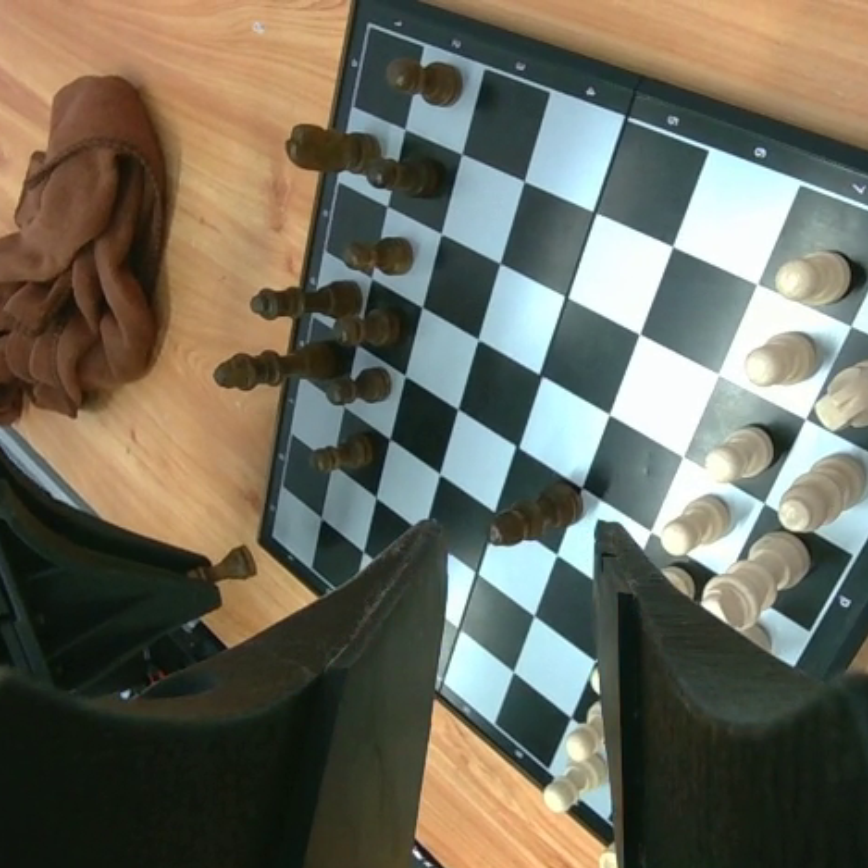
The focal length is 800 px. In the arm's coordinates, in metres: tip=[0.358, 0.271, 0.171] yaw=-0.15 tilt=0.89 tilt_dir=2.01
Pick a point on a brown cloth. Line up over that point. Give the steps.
Brown cloth: pixel (41, 306)
Going straight down, the gripper lands at: (737, 455)
Gap right in the image ≈ -0.426 m
Gap up in the image ≈ 0.047 m
Image right, in the arm's axes = (cos(yaw), sin(yaw)) = (cos(-0.15), sin(-0.15)) = (0.989, -0.149)
Image up, in the arm's axes = (-sin(yaw), cos(yaw)) = (0.149, 0.989)
Move = gap right * image right + gap up * image up = -0.426 * (0.989, -0.149) + 0.047 * (0.149, 0.989) = (-0.414, 0.110) m
Target = tip + move = (0.358, 0.271) + (-0.414, 0.110) = (-0.056, 0.381) m
Distance to move = sqrt((-0.414)^2 + 0.110^2) = 0.428 m
Lined up before moving (within 0.02 m)? 0.428 >= 0.02, so no
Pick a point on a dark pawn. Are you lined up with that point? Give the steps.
Dark pawn: pixel (543, 513)
Going straight down, the gripper lands at: (737, 455)
Gap right in the image ≈ -0.073 m
Gap up in the image ≈ -0.028 m
Image right, in the arm's axes = (cos(yaw), sin(yaw)) = (cos(-0.15), sin(-0.15)) = (0.989, -0.149)
Image up, in the arm's axes = (-sin(yaw), cos(yaw)) = (0.149, 0.989)
Move = gap right * image right + gap up * image up = -0.073 * (0.989, -0.149) + (-0.028) * (0.149, 0.989) = (-0.076, -0.017) m
Target = tip + move = (0.358, 0.271) + (-0.076, -0.017) = (0.282, 0.254) m
Distance to move = sqrt((-0.076)^2 + (-0.017)^2) = 0.078 m
Lined up (within 0.02 m)? 0.078 >= 0.02, so no
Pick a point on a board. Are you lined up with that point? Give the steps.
Board: pixel (587, 304)
Going straight down, the gripper lands at: (737, 455)
Gap right in the image ≈ -0.065 m
Gap up in the image ≈ 0.045 m
Image right, in the arm's axes = (cos(yaw), sin(yaw)) = (cos(-0.15), sin(-0.15)) = (0.989, -0.149)
Image up, in the arm's axes = (-sin(yaw), cos(yaw)) = (0.149, 0.989)
Move = gap right * image right + gap up * image up = -0.065 * (0.989, -0.149) + 0.045 * (0.149, 0.989) = (-0.058, 0.054) m
Target = tip + move = (0.358, 0.271) + (-0.058, 0.054) = (0.300, 0.325) m
Distance to move = sqrt((-0.058)^2 + 0.054^2) = 0.079 m
Lined up (within 0.02 m)? 0.079 >= 0.02, so no
